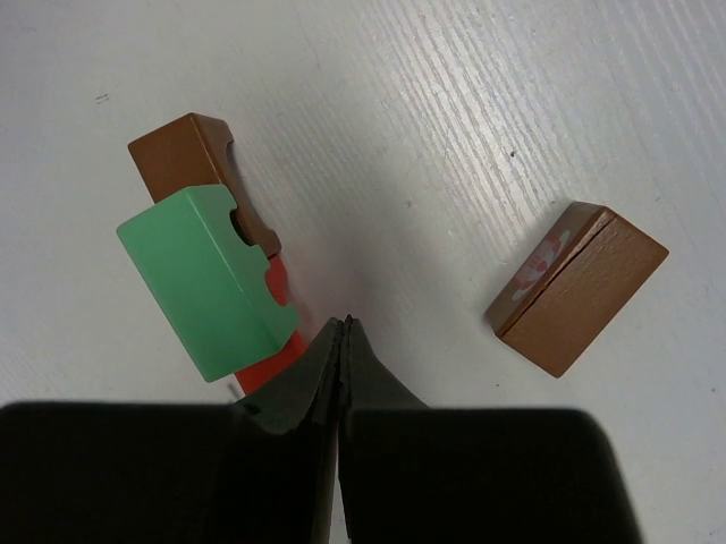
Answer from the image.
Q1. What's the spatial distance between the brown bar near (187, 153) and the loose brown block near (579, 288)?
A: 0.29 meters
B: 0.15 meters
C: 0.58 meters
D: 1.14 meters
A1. B

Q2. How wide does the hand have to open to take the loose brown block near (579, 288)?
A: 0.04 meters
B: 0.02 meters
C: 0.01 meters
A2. A

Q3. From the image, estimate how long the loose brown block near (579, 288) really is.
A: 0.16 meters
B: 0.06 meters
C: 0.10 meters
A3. B

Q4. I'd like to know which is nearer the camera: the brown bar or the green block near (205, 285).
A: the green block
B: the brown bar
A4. A

